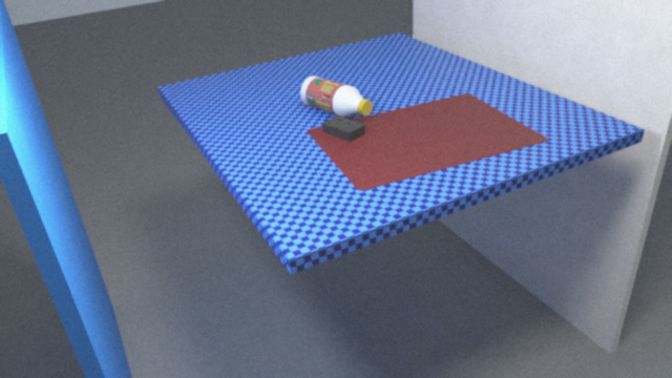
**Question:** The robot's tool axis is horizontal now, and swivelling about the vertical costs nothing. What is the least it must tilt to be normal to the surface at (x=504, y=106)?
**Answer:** 89°

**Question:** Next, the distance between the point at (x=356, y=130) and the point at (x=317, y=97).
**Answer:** 14 centimeters

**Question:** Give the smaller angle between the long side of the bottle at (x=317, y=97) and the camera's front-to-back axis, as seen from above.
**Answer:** 43°

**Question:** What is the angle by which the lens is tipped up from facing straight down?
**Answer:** 59°

